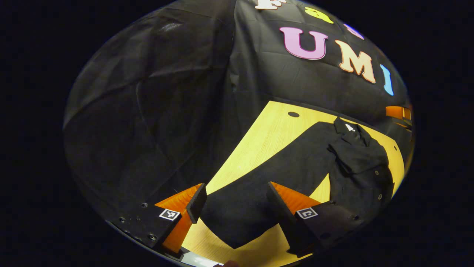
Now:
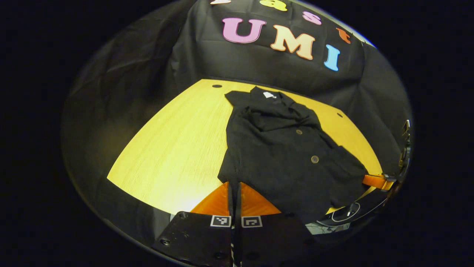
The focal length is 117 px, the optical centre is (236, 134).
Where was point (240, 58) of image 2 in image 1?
[309, 78]
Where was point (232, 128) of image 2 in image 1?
[336, 190]
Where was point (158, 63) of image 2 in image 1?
[216, 76]
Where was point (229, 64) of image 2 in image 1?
[297, 84]
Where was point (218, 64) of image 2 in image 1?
[285, 83]
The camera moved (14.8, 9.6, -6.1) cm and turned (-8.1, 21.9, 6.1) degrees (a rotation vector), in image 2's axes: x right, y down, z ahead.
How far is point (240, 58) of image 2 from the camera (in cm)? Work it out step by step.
Match in image 1: (309, 78)
Lens distortion: too large to triangulate
Depth by eye ~ 66.0 cm
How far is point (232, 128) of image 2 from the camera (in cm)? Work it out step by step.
Match in image 1: (336, 190)
Lens distortion: too large to triangulate
Depth by eye ~ 27.9 cm
